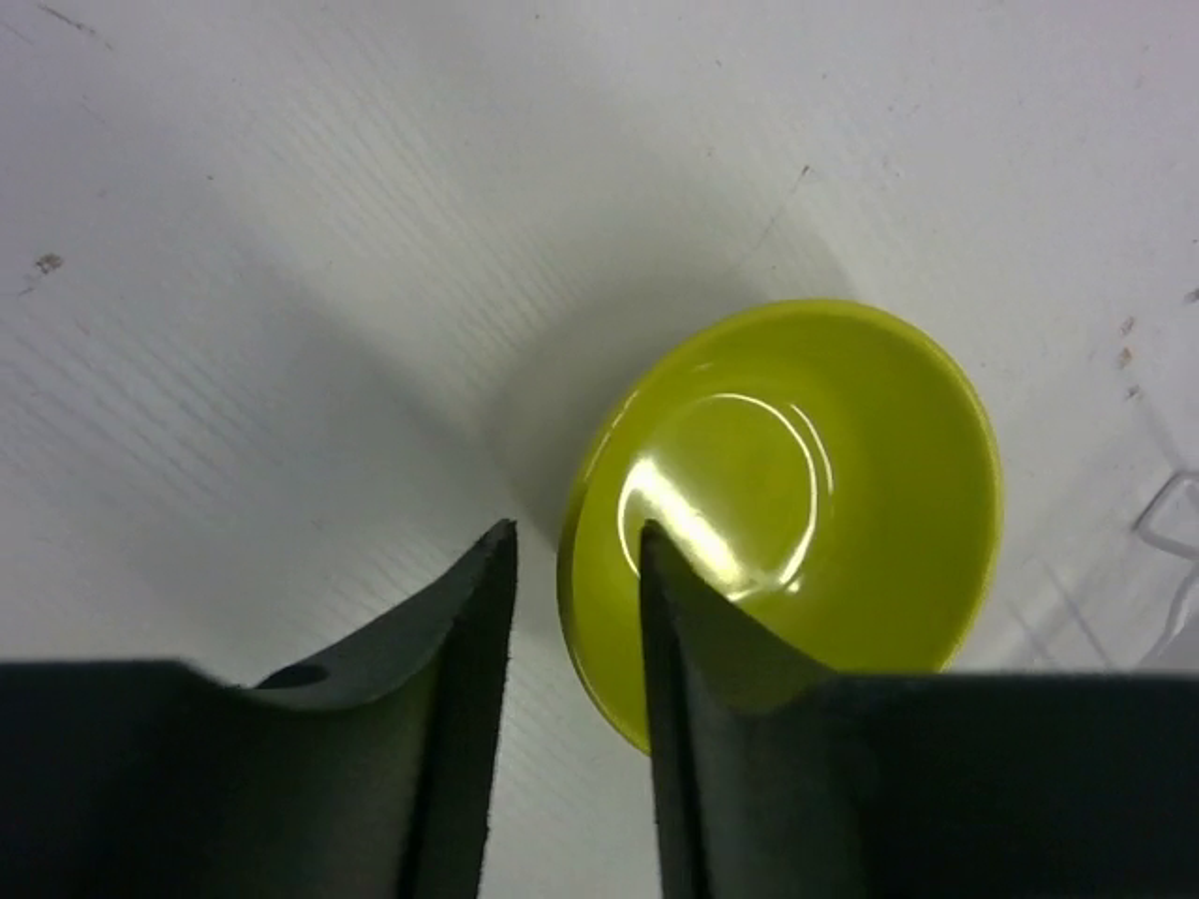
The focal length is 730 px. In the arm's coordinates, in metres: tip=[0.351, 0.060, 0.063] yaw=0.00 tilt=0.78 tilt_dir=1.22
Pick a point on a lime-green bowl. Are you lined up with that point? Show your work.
Lime-green bowl: at (810, 444)
Spot straight below the gripper: (571, 575)
Offset right in the image ≈ 0.079 m
Offset up in the image ≈ 0.021 m
Image right, in the arm's axes = (cos(yaw), sin(yaw)) = (cos(0.00), sin(0.00)) = (1.000, 0.000)
Image up, in the arm's axes = (-sin(yaw), cos(yaw)) = (0.000, 1.000)
Move = offset right × image right + offset up × image up = 0.079 × (1.000, 0.000) + 0.021 × (0.000, 1.000) = (0.079, 0.021) m
New position = tip + move = (0.351, 0.060) + (0.079, 0.021) = (0.430, 0.081) m
Length of the move = √(0.079² + 0.021²) = 0.082 m
Lined up (within 0.02 m)? 0.082 ≥ 0.02, so no
